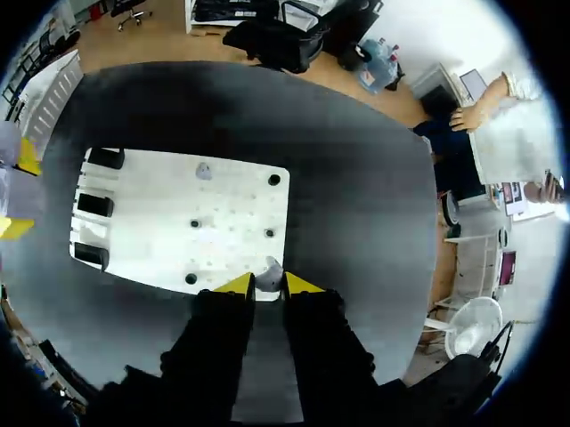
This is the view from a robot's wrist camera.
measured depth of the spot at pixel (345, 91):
51.5 inches
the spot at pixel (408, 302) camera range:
10.2 inches
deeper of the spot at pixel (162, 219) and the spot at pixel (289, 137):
The spot at pixel (289, 137)
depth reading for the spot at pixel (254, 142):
9.0 inches
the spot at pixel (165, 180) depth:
7.4 inches
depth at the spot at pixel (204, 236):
7.6 inches
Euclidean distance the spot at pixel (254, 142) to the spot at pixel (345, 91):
60.9 inches
